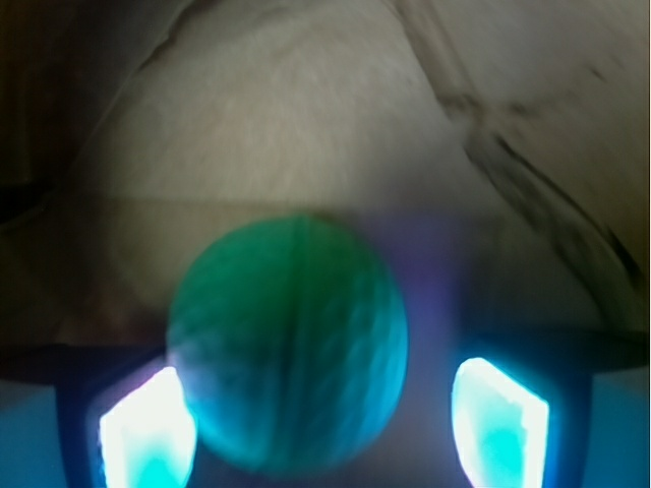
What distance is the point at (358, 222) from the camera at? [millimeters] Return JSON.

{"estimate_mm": 93}

